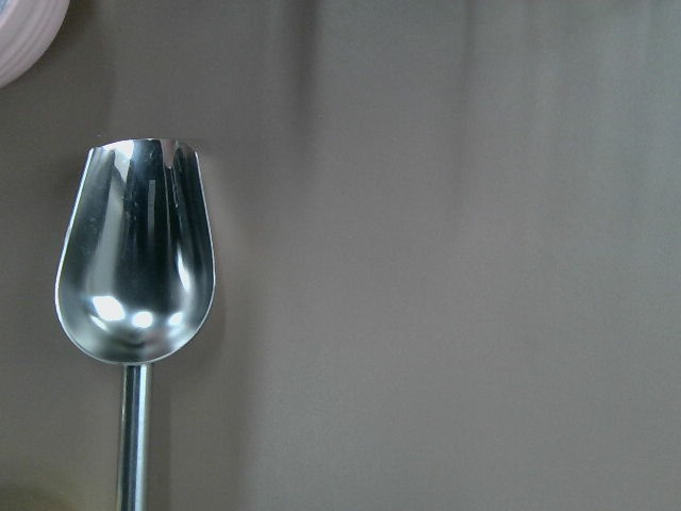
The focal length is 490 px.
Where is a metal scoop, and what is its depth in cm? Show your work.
Position in the image: (135, 277)
Endpoints: (57, 306), (193, 335)
Apparent size = √((193 − 57)² + (335 − 306)²) = 139 px
True size ≈ 8.5 cm
Depth = focal length × true size ÷ apparent size = 490 × 8.5 ÷ 139 = 30.0 cm
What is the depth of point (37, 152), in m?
0.338
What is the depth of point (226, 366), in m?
0.350
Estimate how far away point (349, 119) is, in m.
0.343
